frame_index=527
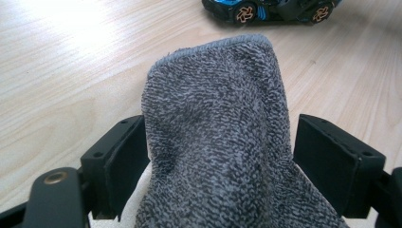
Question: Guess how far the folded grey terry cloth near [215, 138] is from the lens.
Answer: 9.4 cm.

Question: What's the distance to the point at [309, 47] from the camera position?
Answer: 21.6 cm.

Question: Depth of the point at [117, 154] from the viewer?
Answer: 6.9 cm.

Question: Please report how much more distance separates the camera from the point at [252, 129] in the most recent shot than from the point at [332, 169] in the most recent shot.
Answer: 2.2 cm.

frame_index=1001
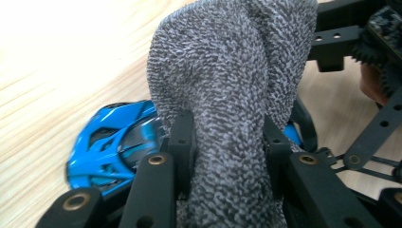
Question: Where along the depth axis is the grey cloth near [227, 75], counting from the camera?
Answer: 7.7 cm.

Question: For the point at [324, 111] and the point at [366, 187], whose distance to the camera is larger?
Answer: The point at [324, 111].

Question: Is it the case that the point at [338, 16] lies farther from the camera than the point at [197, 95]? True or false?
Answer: True.

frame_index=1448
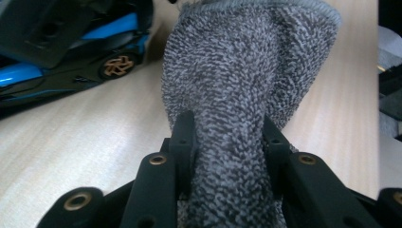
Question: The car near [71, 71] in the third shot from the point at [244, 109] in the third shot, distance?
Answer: 8.8 cm.

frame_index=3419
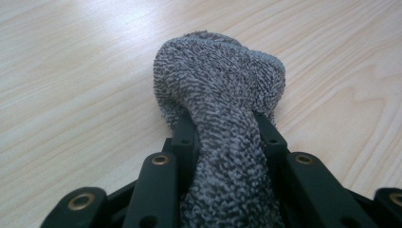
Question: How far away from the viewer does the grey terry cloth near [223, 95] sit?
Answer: 8.5 cm.

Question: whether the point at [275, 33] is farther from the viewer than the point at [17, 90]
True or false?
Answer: True.

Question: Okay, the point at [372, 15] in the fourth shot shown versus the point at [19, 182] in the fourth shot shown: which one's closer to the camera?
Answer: The point at [19, 182] in the fourth shot shown.

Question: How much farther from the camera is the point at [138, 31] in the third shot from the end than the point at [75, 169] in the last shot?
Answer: 8.4 cm.

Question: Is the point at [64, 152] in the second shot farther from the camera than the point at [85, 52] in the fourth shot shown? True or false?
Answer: False.

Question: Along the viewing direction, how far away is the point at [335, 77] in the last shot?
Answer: 16.9 cm.

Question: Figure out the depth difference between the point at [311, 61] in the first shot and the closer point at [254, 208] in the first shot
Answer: 12.8 cm.

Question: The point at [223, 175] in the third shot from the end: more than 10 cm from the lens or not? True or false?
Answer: False.

